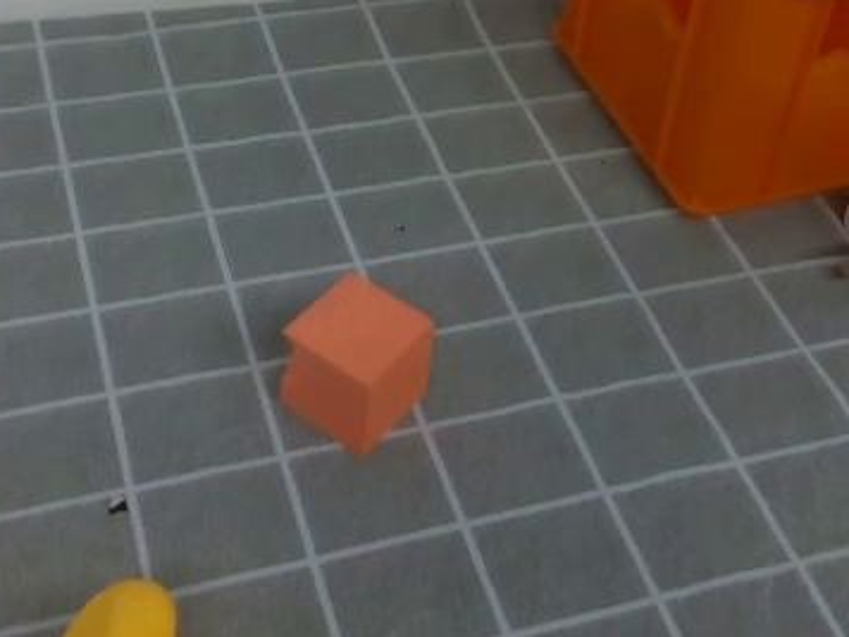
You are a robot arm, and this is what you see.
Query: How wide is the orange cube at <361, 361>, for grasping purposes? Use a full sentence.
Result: The physical width of the orange cube at <361, 361> comes out to 2.1 inches.
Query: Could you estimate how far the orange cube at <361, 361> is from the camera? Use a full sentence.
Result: The camera's distance to the orange cube at <361, 361> comes out to 18.4 inches.
